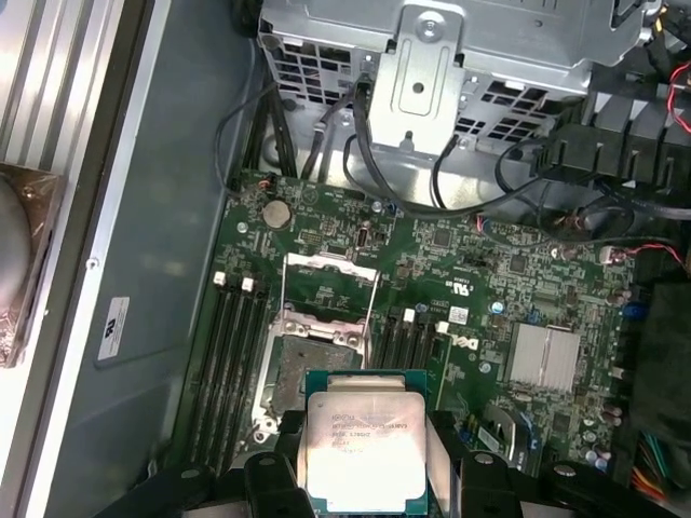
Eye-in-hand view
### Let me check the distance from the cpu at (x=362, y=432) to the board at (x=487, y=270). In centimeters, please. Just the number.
19.5

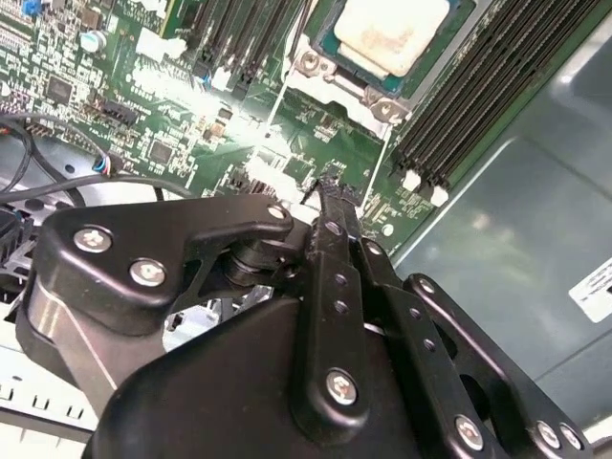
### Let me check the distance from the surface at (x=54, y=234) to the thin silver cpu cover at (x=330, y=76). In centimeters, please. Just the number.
15.7

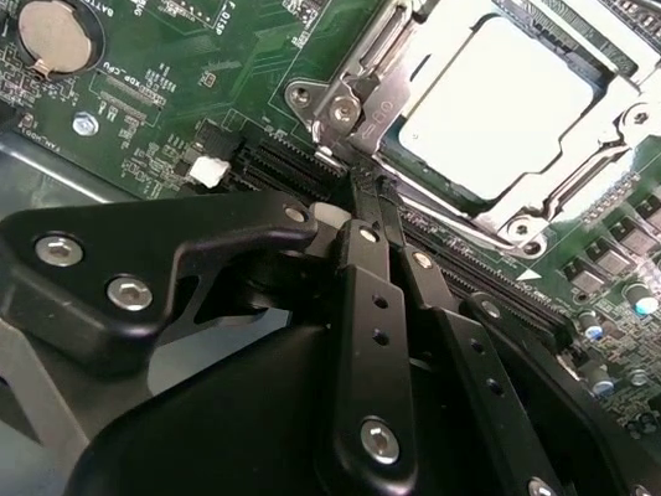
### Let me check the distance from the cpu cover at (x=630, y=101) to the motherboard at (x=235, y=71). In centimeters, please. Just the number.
11.1

